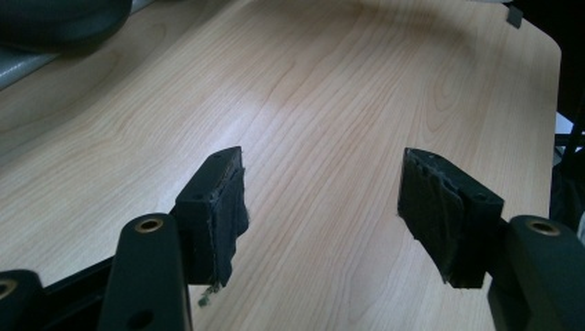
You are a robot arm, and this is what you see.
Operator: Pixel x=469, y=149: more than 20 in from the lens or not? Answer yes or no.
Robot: No.
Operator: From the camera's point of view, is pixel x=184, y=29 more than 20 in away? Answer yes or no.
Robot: No.
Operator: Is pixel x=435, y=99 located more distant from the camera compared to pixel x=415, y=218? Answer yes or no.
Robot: Yes.
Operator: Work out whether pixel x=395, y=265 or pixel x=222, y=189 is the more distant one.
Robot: pixel x=395, y=265
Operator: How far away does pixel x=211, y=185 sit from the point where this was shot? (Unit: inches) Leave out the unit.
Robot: 3.1
